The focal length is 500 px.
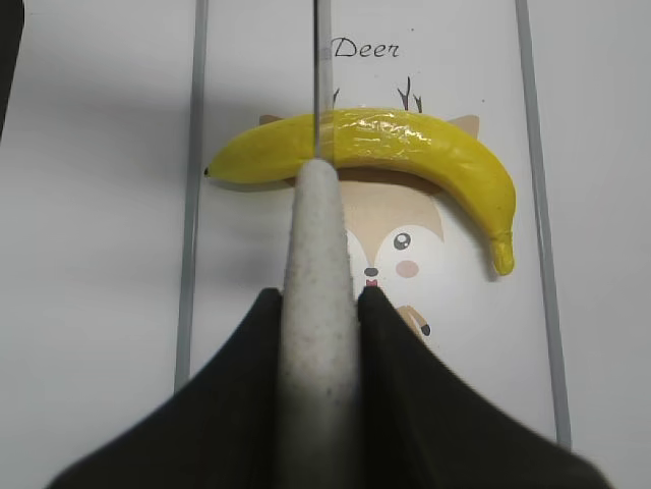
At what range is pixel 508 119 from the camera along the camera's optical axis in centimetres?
31.3

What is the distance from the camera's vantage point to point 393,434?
0.074 meters

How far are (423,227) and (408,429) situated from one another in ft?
0.785

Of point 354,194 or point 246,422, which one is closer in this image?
point 246,422

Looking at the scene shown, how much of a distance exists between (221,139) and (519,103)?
18.9cm

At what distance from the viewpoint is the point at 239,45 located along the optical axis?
12.95 inches

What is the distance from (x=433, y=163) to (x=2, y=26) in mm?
293

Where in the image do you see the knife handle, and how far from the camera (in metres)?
[320, 256], 0.108 metres

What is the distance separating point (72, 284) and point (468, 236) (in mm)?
239

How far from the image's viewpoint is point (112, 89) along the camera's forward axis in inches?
12.86

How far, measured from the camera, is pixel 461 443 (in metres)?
0.063

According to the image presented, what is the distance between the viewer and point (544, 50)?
0.323m

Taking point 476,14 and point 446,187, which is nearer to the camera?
point 446,187

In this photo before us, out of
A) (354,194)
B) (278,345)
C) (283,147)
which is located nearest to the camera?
(278,345)

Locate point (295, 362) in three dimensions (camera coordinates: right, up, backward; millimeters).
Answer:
(-6, -26, -94)

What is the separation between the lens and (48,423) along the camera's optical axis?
28.6 centimetres

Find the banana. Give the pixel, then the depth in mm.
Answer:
(407, 138), 278 mm

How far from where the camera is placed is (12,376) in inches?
11.47

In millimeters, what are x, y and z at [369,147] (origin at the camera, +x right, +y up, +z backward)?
(23, 44, -277)
